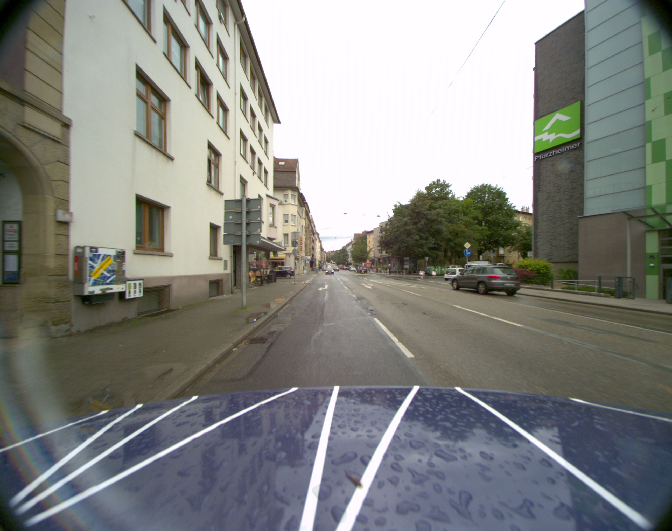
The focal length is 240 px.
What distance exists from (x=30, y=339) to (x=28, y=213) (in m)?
2.37

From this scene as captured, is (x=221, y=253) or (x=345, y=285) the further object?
(x=345, y=285)

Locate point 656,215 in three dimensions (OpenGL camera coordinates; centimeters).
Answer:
(1891, 314, -1399)

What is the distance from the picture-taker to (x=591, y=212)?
54.1 ft

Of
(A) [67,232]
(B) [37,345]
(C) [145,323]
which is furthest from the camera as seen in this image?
(C) [145,323]

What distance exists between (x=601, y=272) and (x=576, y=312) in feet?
38.3

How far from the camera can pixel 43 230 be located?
4497 mm

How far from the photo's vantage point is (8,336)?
4410 mm

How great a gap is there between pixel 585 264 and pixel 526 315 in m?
14.2

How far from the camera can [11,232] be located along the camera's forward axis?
14.5 ft

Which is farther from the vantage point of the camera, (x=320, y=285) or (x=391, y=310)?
(x=320, y=285)

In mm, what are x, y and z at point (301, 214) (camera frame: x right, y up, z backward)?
(-6733, 9919, -44042)

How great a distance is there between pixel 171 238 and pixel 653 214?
22.2 metres

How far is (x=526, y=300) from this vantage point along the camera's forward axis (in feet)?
39.7

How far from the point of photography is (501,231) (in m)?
51.3

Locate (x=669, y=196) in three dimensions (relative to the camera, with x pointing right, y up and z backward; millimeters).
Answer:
(19048, 4115, -13521)

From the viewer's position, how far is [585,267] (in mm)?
16614

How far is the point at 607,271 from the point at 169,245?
2491cm

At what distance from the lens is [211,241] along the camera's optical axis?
11.7 metres

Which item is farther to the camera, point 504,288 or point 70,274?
point 504,288

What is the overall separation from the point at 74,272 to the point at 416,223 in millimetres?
41003

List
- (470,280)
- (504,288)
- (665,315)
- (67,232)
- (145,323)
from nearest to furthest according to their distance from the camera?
1. (67,232)
2. (145,323)
3. (665,315)
4. (504,288)
5. (470,280)

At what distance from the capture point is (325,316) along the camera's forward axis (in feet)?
26.6
